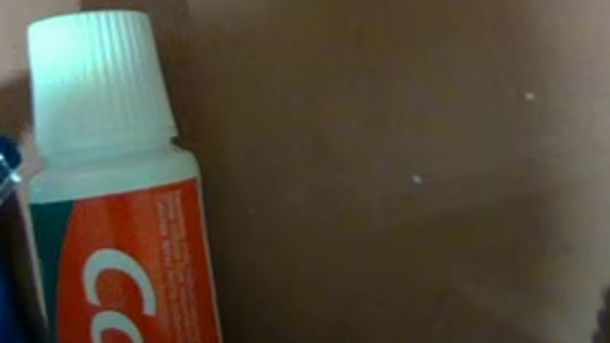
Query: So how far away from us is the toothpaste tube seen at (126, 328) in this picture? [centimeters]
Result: 8.8 cm.
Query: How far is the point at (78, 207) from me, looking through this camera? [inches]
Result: 3.5 in.
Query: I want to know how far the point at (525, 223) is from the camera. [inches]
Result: 4.1 in.
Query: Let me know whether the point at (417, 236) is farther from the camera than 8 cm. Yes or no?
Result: Yes.
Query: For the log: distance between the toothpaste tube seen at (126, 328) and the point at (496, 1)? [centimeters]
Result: 6.9 cm.
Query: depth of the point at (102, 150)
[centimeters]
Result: 9.0 cm.
